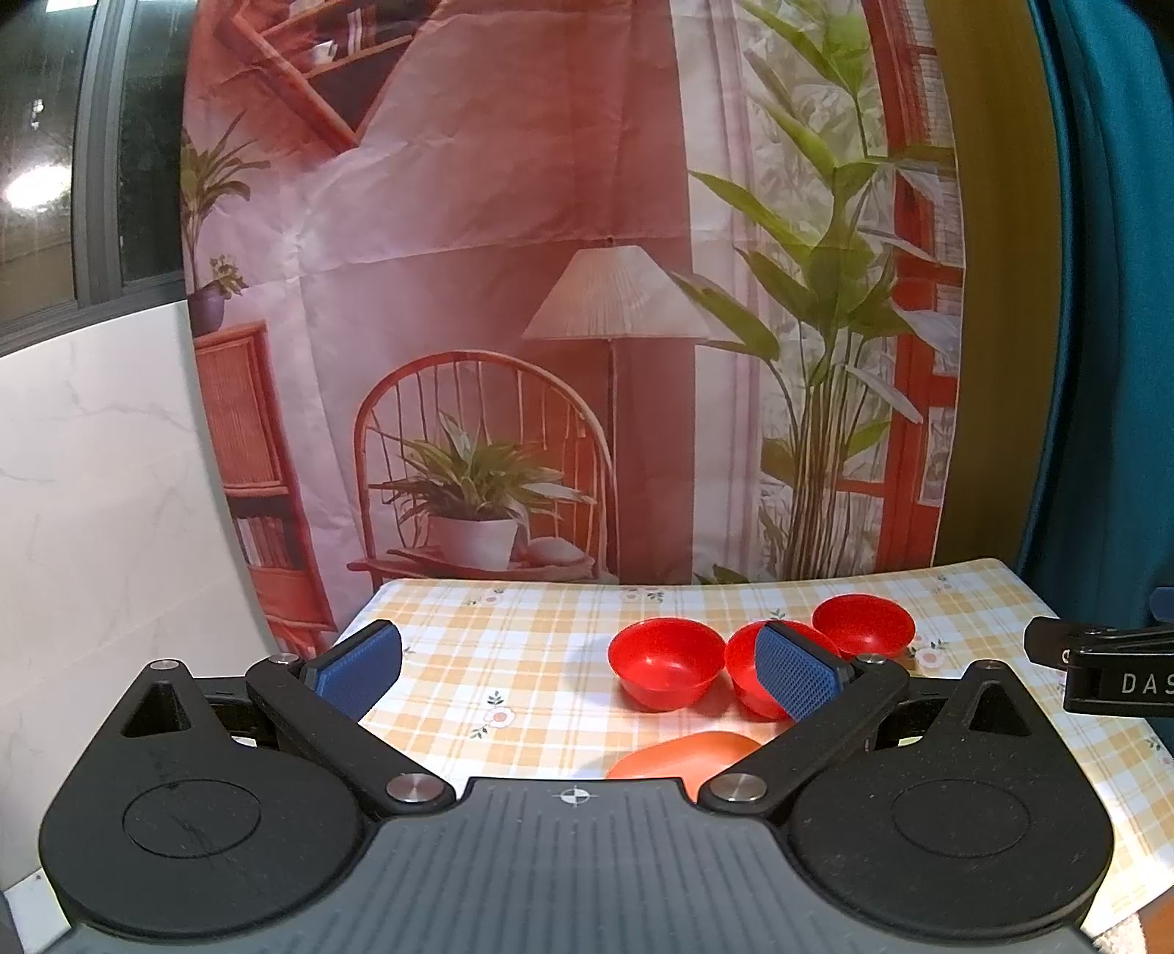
grip width for the bowl at 666,660: 105mm.
estimated depth of the bowl at 666,660: 527mm.
